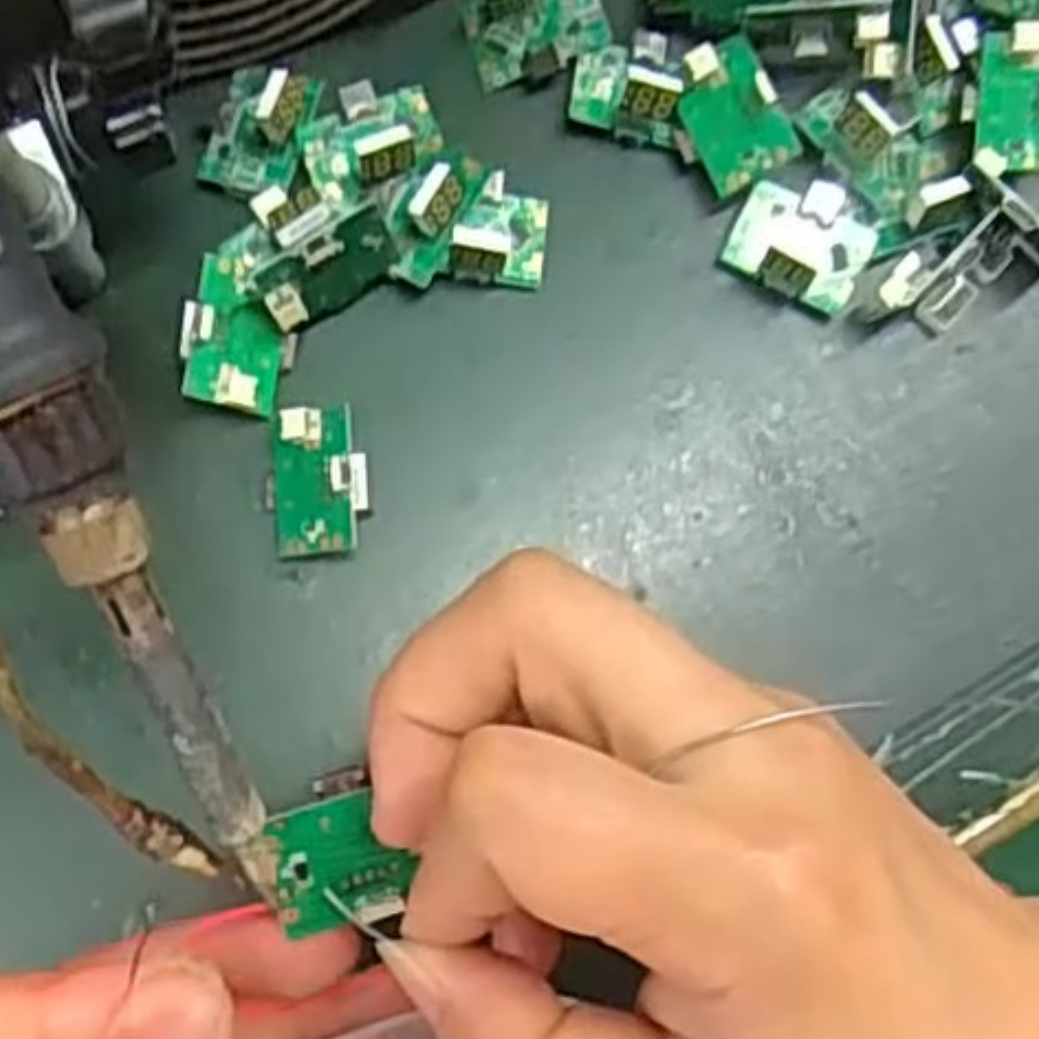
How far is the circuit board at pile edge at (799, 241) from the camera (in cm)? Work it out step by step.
Opposite edges: (742, 202), (869, 265)
True size ≈ 3.2 cm
Apparent size = sqrt((869 - 742)^2 + (265 - 202)^2) = 142 px
Focal length ≈ 1380 px
Depth = focal length * true size / apparent size = 1380 * 3.2 / 142 = 31.1 cm
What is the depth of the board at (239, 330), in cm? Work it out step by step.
Opposite edges: (220, 254), (220, 410)
True size ≈ 3.4 cm
Apparent size = 410 - 254 = 156 px
Depth = focal length * true size / apparent size = 1380 * 3.4 / 156 = 30.1 cm
